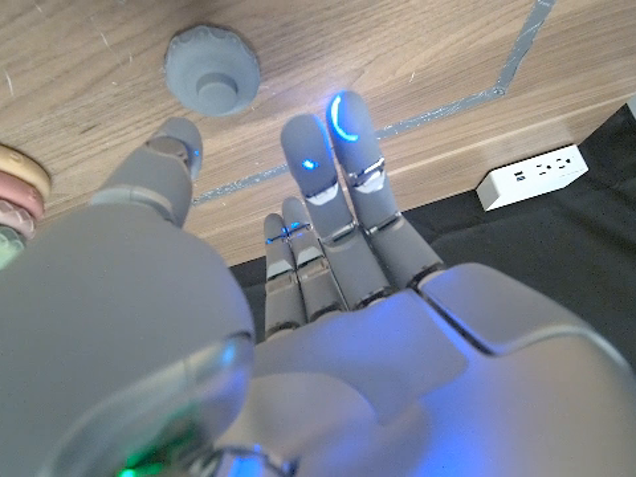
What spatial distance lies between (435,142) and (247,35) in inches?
10.18

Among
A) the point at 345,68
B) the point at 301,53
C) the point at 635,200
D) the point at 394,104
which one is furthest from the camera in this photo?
the point at 635,200

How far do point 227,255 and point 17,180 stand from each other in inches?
12.79

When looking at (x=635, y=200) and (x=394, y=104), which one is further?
(x=635, y=200)

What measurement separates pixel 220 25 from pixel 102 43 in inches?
2.68

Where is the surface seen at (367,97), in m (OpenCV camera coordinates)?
(0.045, -0.116, 0.269)

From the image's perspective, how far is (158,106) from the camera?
8.82 inches

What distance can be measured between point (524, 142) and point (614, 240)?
218mm

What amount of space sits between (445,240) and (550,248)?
0.164 metres

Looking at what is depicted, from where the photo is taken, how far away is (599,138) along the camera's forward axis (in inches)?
18.90

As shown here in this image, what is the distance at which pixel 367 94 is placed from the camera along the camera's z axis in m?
0.266

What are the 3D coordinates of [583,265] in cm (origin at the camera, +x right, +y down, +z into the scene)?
(42.6, 4.1, 47.3)

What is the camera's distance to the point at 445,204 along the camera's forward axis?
0.556 metres

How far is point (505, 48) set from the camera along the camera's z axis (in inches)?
10.10

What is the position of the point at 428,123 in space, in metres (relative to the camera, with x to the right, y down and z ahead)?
(0.122, -0.115, 0.328)

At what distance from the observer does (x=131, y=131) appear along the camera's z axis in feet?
0.782

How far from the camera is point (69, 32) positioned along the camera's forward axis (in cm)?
16.7

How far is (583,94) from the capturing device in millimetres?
352

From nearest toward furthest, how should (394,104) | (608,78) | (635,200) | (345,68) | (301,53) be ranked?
(301,53) → (345,68) → (394,104) → (608,78) → (635,200)

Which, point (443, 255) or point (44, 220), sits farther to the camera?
point (443, 255)

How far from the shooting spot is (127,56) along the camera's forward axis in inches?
7.33

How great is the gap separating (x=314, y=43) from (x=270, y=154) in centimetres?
11.7

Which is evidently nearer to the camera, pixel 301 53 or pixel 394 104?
pixel 301 53
